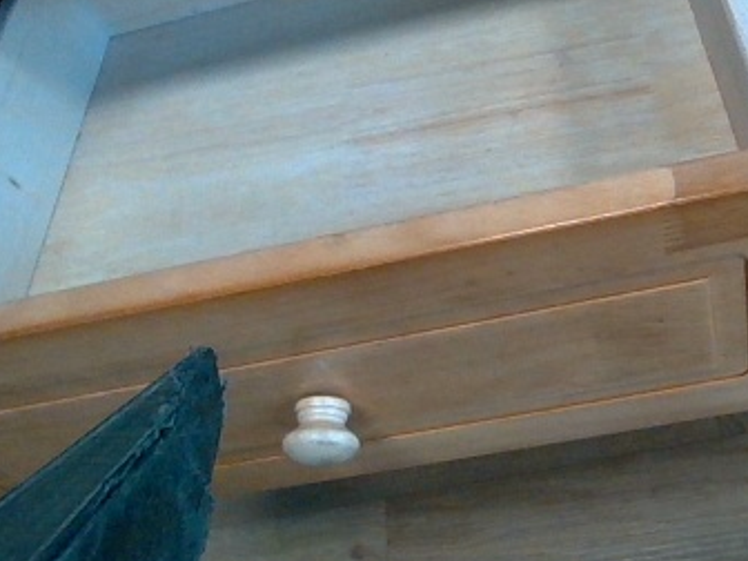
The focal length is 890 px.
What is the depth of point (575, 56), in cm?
42.1
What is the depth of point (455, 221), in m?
0.239
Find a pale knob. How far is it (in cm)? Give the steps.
Position in the image: (321, 432)
Edge pixels: (321, 395), (321, 466)
Apparent size = 466 - 395 = 71 px
Real size ≈ 2.2 cm
Depth = focal length · real size / apparent size = 890 · 2.2 / 71 = 27.6 cm
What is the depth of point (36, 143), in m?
0.434
